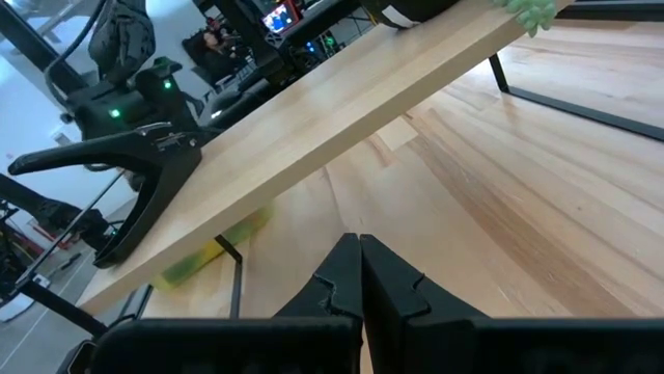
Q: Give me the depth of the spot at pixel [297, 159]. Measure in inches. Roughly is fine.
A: 8 inches
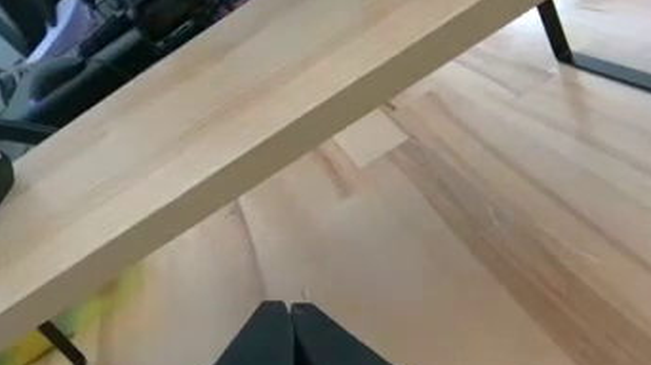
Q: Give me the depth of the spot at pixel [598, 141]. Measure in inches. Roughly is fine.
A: 14 inches
